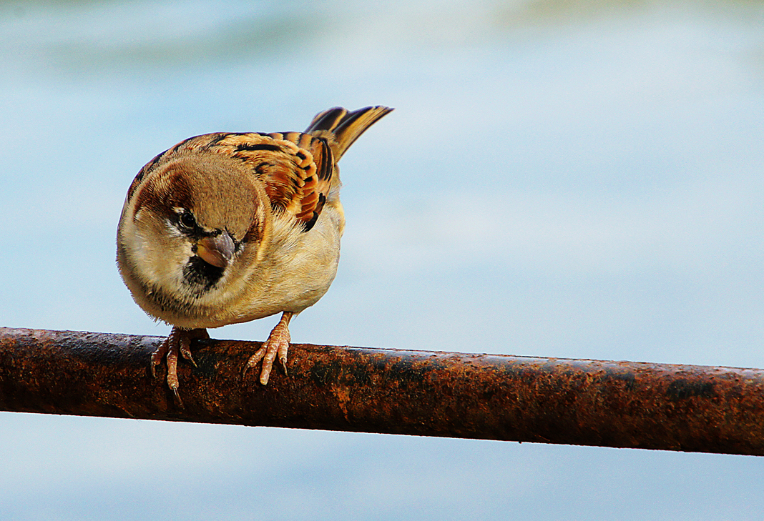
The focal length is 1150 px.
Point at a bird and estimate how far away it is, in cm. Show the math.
Position in the image: (236, 231)
Edges: (151, 371), (378, 105)
Apparent span = √((378 − 151)² + (371 − 105)²) = 350 px
Physical span ≈ 9.2 cm
Depth = focal length × physical span ÷ apparent span = 1150 × 9.2 ÷ 350 = 30.2 cm
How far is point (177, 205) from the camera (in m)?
0.291
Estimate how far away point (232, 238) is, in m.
0.292
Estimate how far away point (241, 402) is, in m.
0.262
